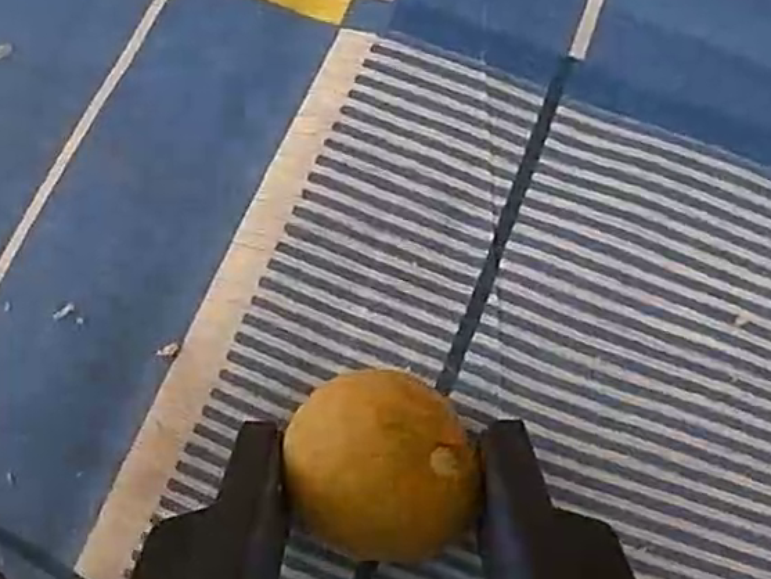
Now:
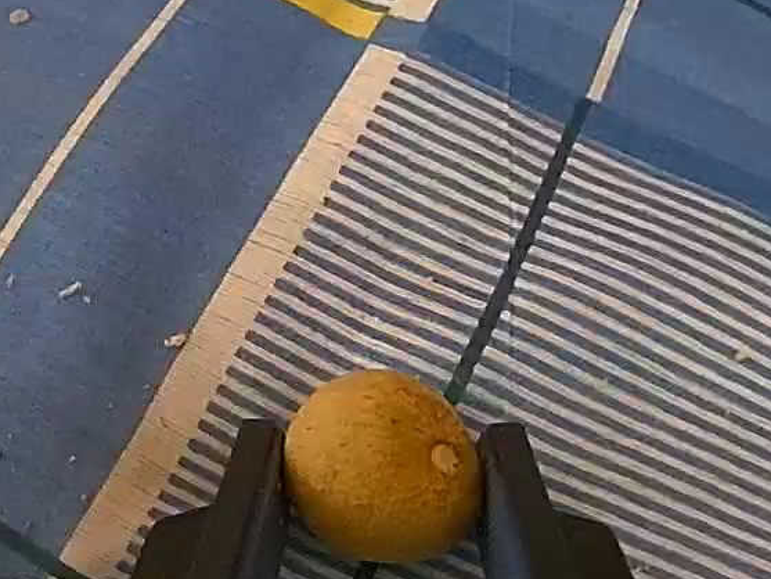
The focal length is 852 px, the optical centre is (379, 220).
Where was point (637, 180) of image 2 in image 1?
[626, 140]
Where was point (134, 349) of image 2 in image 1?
[129, 363]
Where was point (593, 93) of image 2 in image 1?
[575, 51]
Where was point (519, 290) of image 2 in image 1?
[505, 271]
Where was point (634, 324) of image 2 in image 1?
[629, 294]
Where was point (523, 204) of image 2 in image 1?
[506, 178]
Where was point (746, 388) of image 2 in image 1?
[754, 351]
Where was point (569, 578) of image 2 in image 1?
on the gripper
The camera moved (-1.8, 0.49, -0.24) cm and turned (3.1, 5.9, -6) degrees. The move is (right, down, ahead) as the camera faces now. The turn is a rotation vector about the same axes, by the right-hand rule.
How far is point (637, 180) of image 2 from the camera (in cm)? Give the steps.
Match in image 1: (626, 140)
Lens distortion: too large to triangulate
Estimated depth ~ 14.7 cm
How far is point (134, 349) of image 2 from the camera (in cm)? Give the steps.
Match in image 1: (129, 363)
Lens distortion: too large to triangulate
Estimated depth ~ 12.8 cm
